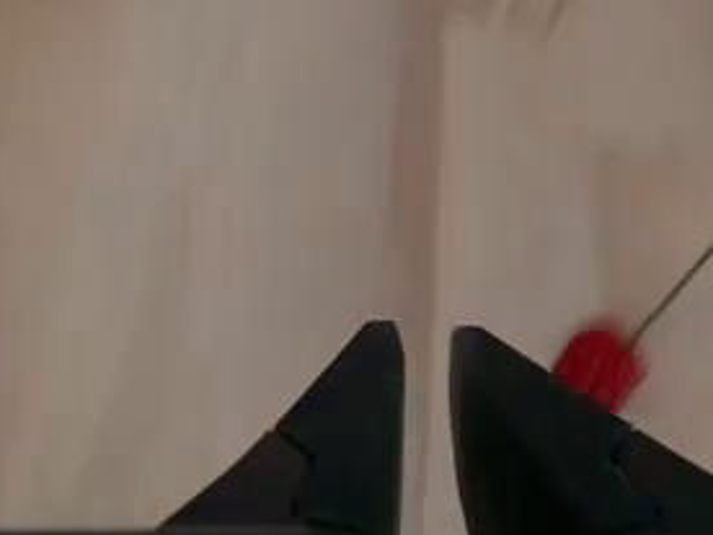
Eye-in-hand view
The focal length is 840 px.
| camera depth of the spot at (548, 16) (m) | 0.26 |
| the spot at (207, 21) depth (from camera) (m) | 0.23 |
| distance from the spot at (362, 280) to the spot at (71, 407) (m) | 0.08 |
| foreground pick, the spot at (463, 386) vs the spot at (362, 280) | spot at (463, 386) |
